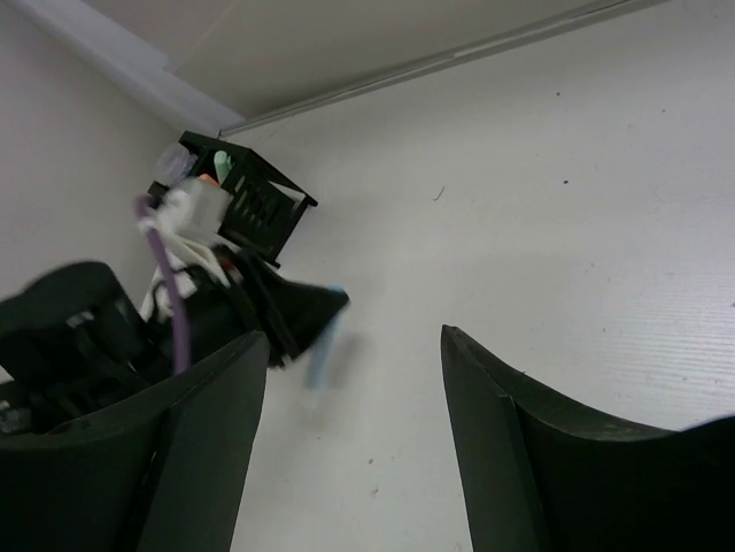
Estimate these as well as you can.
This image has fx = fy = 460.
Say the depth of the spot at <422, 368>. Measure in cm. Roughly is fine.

About 44 centimeters.

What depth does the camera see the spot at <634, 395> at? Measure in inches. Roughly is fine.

About 13 inches.

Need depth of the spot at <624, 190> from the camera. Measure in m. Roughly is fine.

About 0.40 meters.

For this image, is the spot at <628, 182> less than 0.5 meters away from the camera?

Yes.

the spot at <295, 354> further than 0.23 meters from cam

Yes.

